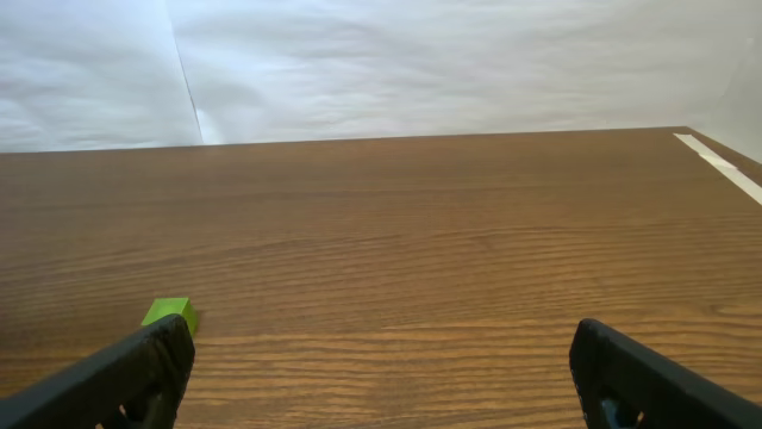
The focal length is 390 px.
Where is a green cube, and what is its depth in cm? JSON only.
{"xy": [168, 305], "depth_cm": 30.4}
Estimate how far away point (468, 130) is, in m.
0.639
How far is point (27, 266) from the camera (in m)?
0.386
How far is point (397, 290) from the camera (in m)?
0.349
